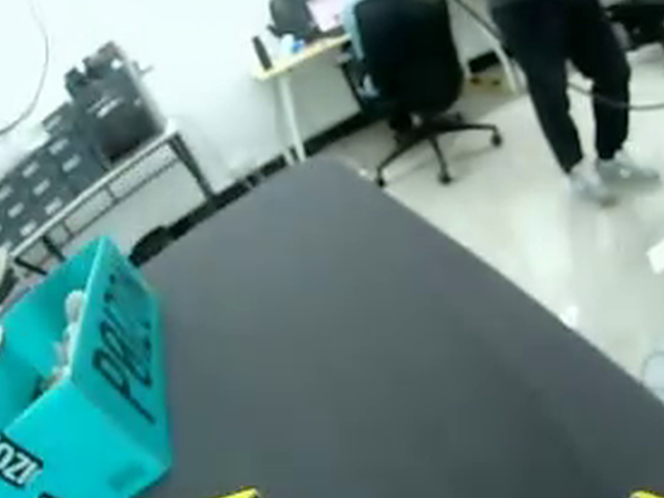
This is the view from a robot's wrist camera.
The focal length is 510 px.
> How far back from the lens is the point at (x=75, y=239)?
3.2 m
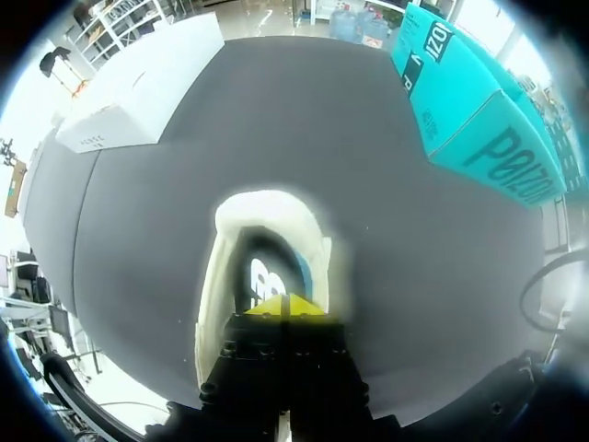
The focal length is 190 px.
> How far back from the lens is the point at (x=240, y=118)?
0.2 m
